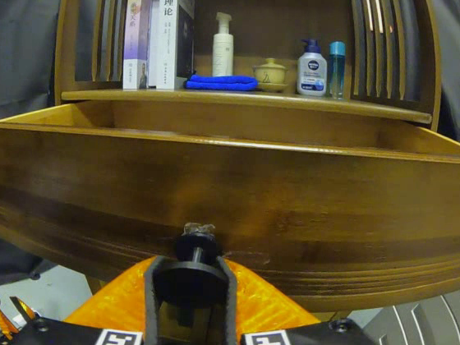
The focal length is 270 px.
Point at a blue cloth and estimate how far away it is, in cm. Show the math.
Pixel: (221, 82)
Endpoints: (186, 82), (258, 84)
Apparent size = sqrt((258 - 186)^2 + (84 - 82)^2) = 72 px
Real size ≈ 13.8 cm
Depth = focal length * real size / apparent size = 270 * 13.8 / 72 = 51.8 cm
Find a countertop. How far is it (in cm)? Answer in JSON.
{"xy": [361, 108], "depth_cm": 28.8}
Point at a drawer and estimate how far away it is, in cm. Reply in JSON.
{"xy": [240, 202], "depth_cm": 14.6}
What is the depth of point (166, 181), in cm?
14.9
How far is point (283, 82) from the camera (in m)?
0.542
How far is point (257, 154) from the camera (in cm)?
13.7
